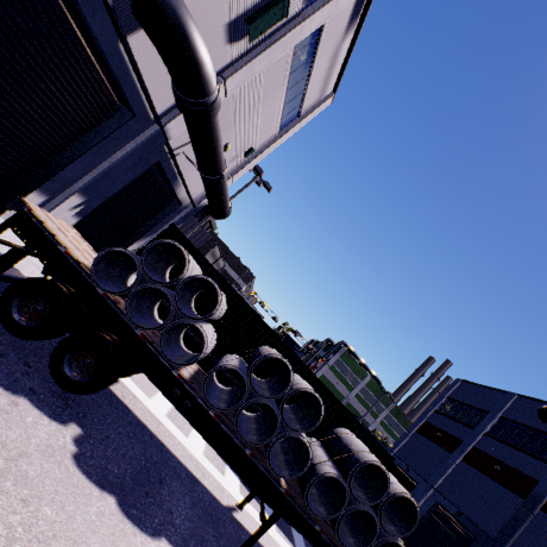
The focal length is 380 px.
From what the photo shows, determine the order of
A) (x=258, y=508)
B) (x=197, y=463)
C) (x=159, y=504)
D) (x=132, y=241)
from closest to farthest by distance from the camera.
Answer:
1. (x=159, y=504)
2. (x=197, y=463)
3. (x=258, y=508)
4. (x=132, y=241)

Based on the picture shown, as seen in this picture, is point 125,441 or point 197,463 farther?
point 197,463

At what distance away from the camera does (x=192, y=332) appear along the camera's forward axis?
13769mm

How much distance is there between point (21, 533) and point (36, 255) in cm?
514

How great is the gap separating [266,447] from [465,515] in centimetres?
2341

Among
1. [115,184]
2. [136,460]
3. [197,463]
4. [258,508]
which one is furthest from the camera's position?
[115,184]

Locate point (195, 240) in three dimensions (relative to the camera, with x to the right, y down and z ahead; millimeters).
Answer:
(-8060, -3308, 41707)

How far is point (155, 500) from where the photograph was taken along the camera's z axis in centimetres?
628

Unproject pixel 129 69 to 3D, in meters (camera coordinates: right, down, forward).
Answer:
(-3.36, -4.78, 9.73)

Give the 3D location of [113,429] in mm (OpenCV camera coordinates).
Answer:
(-2890, 2883, 7076)

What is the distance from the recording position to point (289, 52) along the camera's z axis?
48.1 ft

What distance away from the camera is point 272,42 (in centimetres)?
1293

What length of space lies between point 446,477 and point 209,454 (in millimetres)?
24899

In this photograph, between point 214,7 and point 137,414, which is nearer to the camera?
point 137,414

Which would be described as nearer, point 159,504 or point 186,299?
point 159,504

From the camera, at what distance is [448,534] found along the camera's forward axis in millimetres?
23082

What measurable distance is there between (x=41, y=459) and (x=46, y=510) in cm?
78

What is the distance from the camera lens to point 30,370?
6.48m

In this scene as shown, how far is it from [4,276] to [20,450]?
4.27 meters

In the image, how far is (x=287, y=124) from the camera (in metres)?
21.1

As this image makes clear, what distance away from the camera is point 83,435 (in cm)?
617

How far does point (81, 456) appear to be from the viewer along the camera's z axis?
5.69m

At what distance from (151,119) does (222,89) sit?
103 inches
